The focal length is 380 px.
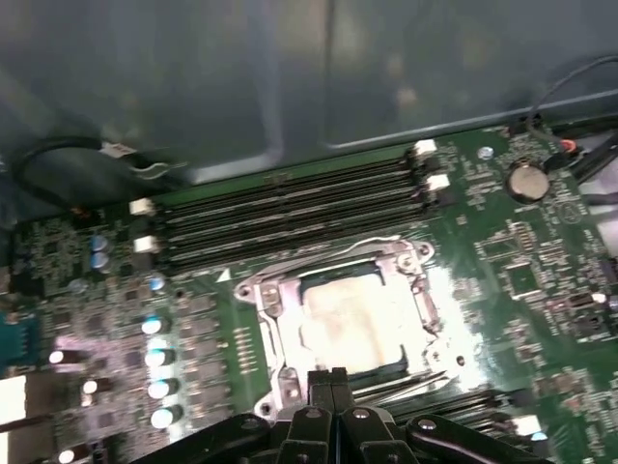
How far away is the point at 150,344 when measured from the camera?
0.602ft

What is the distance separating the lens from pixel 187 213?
20.1 centimetres

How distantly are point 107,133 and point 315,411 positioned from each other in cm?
13.6

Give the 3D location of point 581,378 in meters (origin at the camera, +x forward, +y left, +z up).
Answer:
(0.181, -0.131, -0.068)

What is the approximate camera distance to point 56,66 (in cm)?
12.3

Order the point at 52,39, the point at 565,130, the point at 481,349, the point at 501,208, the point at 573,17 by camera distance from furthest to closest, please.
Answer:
the point at 565,130 → the point at 501,208 → the point at 481,349 → the point at 573,17 → the point at 52,39

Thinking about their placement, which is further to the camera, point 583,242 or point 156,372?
point 583,242

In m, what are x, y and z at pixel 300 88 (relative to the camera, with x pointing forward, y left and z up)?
(0.157, 0.003, 0.061)

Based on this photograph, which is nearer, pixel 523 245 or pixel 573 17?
pixel 573 17

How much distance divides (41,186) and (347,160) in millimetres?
149

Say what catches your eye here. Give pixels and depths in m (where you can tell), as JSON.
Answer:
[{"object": "thin wire lever", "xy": [353, 246]}, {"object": "silvery cpu cover", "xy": [281, 338], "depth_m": 0.182}]

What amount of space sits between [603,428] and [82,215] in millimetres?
268

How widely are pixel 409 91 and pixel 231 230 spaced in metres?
0.11

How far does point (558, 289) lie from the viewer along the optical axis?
19.3 centimetres

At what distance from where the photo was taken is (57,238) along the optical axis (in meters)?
0.20

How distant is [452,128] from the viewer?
0.21m

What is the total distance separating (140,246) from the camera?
18.0cm

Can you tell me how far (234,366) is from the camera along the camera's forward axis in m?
0.18
